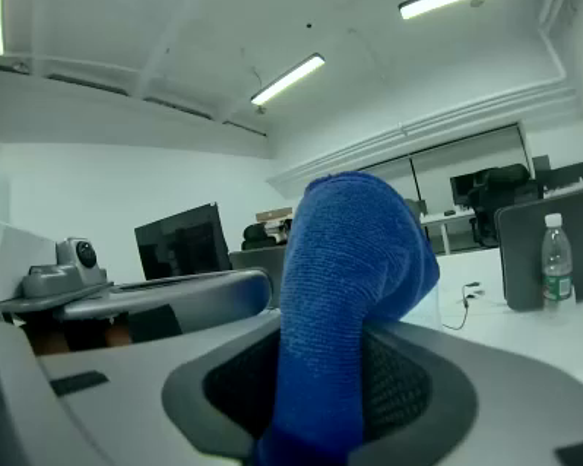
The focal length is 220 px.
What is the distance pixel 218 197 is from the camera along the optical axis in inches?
137.42

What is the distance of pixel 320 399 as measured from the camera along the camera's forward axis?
0.083m

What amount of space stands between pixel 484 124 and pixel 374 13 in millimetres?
2025

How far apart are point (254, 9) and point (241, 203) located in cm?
286.2

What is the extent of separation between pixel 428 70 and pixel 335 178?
3592 millimetres

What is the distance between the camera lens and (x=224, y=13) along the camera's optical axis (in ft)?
5.669

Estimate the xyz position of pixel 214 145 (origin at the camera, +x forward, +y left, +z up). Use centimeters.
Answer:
(358.4, 137.1, 148.4)

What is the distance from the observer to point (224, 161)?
3699mm

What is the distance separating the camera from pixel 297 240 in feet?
0.334

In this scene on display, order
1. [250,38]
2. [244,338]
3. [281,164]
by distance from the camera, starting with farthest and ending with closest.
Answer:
[281,164] → [250,38] → [244,338]

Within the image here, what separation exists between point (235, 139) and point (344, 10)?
2857 millimetres

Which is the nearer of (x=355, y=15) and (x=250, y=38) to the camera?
(x=355, y=15)

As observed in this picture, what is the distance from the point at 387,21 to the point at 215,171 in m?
3.351

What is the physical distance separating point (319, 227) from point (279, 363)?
63mm

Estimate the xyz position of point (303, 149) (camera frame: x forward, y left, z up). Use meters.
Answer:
(3.985, -0.203, 1.575)

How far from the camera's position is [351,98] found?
3.119 metres

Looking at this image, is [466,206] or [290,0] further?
[466,206]

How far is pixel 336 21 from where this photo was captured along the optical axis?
1907 millimetres

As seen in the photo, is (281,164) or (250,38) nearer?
(250,38)

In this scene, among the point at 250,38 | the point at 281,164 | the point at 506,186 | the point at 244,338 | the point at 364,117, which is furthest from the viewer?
the point at 281,164

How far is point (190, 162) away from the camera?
10.548 ft

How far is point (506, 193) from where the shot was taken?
1.217 m

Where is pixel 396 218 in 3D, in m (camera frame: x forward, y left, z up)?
(0.097, -0.050, 0.006)
